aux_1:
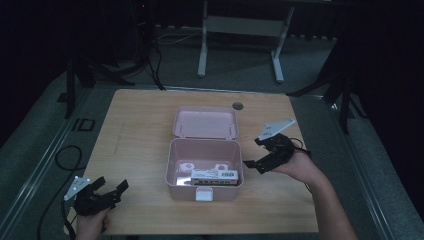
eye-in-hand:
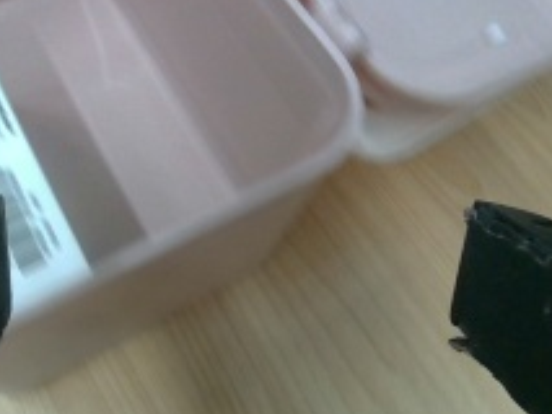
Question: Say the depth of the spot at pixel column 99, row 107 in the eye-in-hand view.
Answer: 28.8 centimeters.

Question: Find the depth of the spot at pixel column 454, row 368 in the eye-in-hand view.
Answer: 27.5 centimeters.

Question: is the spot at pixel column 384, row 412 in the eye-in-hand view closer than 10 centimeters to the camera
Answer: No.

